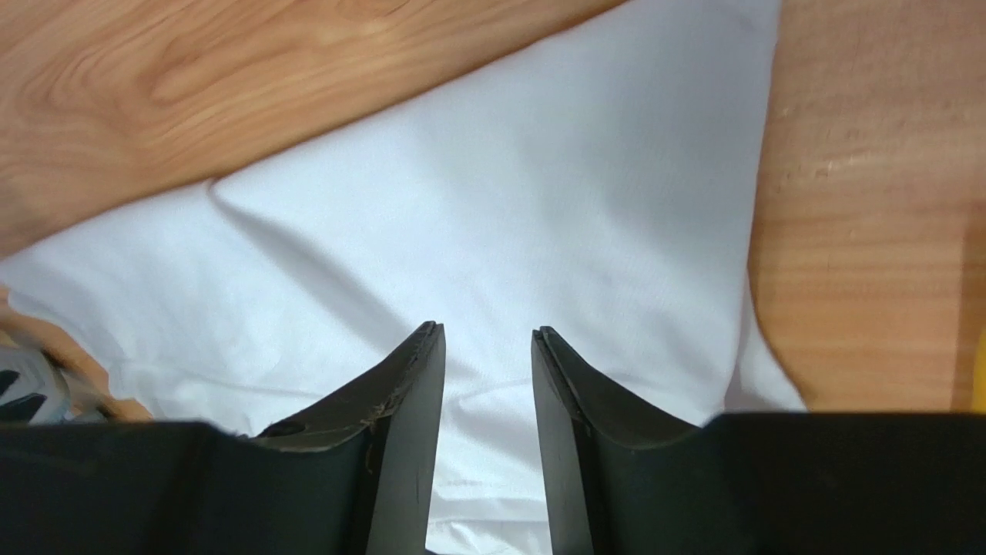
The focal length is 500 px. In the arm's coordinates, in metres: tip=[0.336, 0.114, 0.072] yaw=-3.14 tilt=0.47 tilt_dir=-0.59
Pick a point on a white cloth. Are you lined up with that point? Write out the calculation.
White cloth: at (528, 203)
Spot straight below the gripper: (543, 240)
Error right in the picture ≈ -0.007 m
Error up in the picture ≈ 0.015 m
Picture right, in the arm's axes = (cos(yaw), sin(yaw)) = (cos(-3.14), sin(-3.14)) = (-1.000, -0.002)
Picture up, in the arm's axes = (-sin(yaw), cos(yaw)) = (0.002, -1.000)
Move = error right · picture right + error up · picture up = -0.007 · (-1.000, -0.002) + 0.015 · (0.002, -1.000) = (0.007, -0.015) m
Target = tip + move = (0.336, 0.114) + (0.007, -0.015) = (0.343, 0.099) m
Length of the move = √(0.007² + (-0.015)²) = 0.017 m
Lined up (within 0.02 m)? 0.017 < 0.02, so yes
